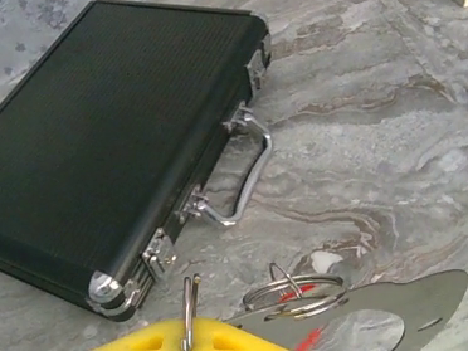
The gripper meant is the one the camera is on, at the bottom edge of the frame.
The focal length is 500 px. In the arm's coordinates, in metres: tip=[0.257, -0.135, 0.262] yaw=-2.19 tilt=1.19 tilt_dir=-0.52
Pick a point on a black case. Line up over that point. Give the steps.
Black case: pixel (72, 193)
Where the gripper would land: below the image
Gap right in the image ≈ -0.127 m
Gap up in the image ≈ 0.192 m
Image right, in the arm's axes = (cos(yaw), sin(yaw)) = (cos(-2.19), sin(-2.19)) = (-0.580, -0.814)
Image up, in the arm's axes = (-sin(yaw), cos(yaw)) = (0.814, -0.580)
Move = gap right * image right + gap up * image up = -0.127 * (-0.580, -0.814) + 0.192 * (0.814, -0.580) = (0.230, -0.008) m
New position = tip + move = (0.257, -0.135) + (0.230, -0.008) = (0.487, -0.143) m
Length of the move = sqrt(0.230^2 + (-0.008)^2) = 0.230 m
Lined up to begin with (within 0.02 m)? 0.230 >= 0.02, so no
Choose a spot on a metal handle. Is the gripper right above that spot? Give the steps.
Metal handle: pixel (244, 121)
Where the gripper would land: below the image
Gap right in the image ≈ 0.003 m
Gap up in the image ≈ 0.273 m
Image right, in the arm's axes = (cos(yaw), sin(yaw)) = (cos(-2.19), sin(-2.19)) = (-0.580, -0.814)
Image up, in the arm's axes = (-sin(yaw), cos(yaw)) = (0.814, -0.580)
Move = gap right * image right + gap up * image up = 0.003 * (-0.580, -0.814) + 0.273 * (0.814, -0.580) = (0.220, -0.161) m
New position = tip + move = (0.257, -0.135) + (0.220, -0.161) = (0.477, -0.296) m
Length of the move = sqrt(0.220^2 + (-0.161)^2) = 0.273 m
Lined up (within 0.02 m)? 0.273 >= 0.02, so no
